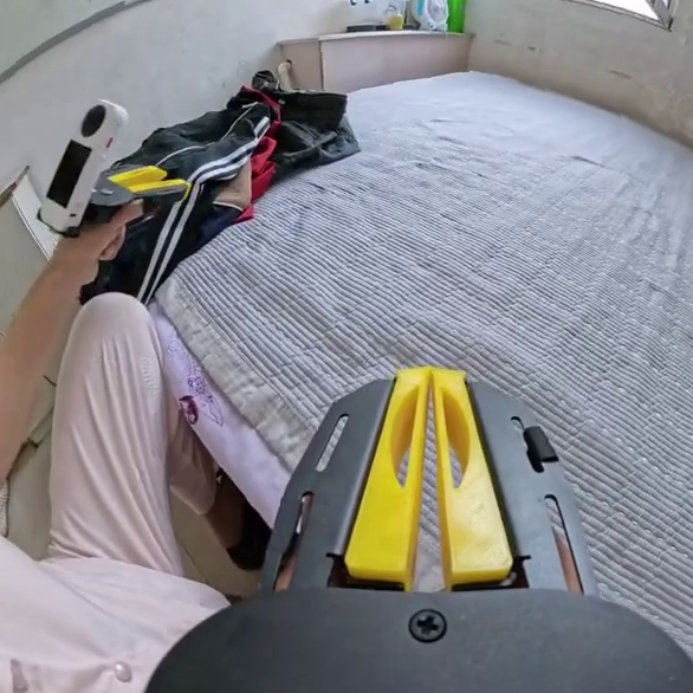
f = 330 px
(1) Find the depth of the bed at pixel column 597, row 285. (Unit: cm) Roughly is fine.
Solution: 37 centimetres
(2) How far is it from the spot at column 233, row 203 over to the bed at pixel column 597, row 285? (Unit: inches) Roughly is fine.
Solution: 24 inches
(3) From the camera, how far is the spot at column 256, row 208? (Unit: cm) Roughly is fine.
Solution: 59 centimetres
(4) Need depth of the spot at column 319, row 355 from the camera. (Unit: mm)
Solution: 369 millimetres
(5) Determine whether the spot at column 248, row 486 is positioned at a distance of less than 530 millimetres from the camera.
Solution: yes
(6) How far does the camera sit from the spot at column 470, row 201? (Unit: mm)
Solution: 531 millimetres
